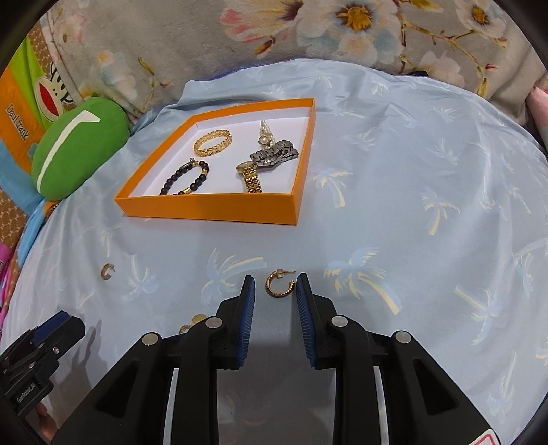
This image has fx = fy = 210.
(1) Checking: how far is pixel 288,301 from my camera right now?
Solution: 4.9 in.
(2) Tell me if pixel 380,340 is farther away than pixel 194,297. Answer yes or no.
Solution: No.
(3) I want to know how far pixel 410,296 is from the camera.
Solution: 4.2 in.
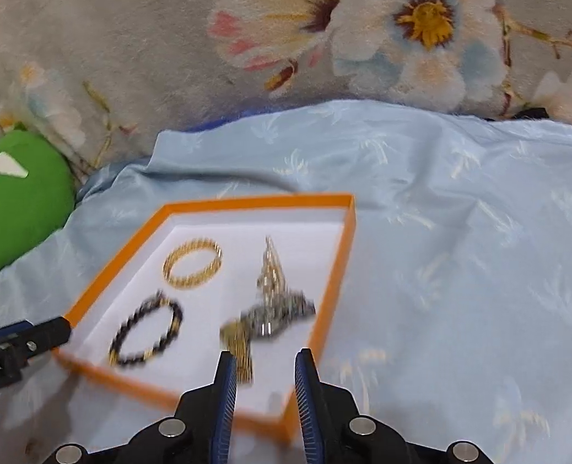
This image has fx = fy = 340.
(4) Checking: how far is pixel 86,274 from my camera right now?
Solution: 13.0 in.
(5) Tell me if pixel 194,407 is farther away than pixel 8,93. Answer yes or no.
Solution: No.
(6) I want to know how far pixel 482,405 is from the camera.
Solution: 5.7 in.
